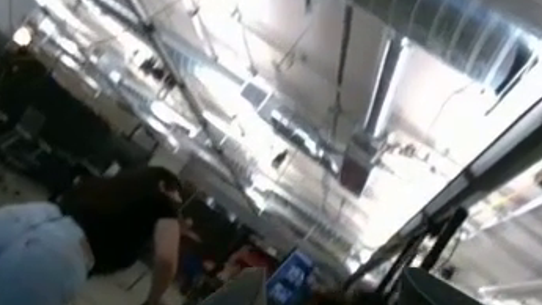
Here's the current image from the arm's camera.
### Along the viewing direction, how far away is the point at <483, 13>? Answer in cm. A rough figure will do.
220cm or so.

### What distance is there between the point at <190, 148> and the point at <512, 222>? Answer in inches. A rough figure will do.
That's roughly 119in.

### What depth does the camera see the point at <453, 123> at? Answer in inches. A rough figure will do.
Roughly 138in.

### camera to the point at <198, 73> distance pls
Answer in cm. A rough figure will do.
Maybe 522cm.

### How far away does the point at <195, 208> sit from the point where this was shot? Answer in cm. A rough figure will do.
About 482cm from the camera.

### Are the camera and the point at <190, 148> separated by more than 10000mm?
No.

